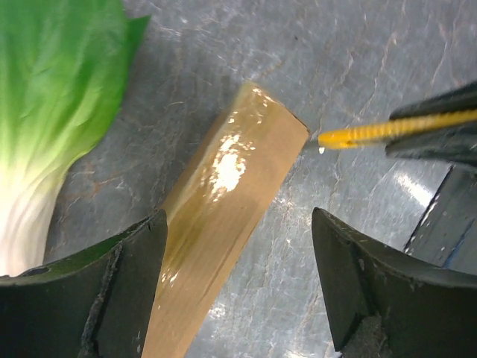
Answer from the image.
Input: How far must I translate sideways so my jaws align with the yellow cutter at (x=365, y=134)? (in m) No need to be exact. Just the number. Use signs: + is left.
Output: -0.07
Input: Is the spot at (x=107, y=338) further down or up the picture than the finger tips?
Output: Down
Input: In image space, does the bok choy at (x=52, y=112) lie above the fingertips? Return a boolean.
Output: True
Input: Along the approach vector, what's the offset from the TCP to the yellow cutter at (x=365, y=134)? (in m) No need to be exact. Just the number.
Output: 0.05
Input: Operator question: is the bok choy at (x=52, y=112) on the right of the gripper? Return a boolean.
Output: False
